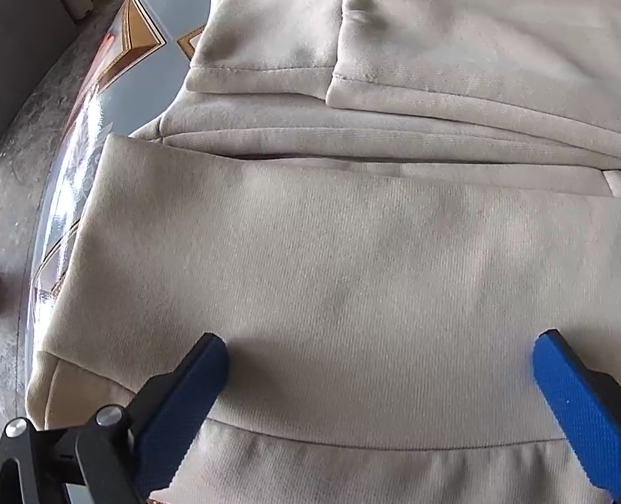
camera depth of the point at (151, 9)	0.211 m
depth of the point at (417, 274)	0.115 m
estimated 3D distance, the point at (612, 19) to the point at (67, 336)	0.308 m
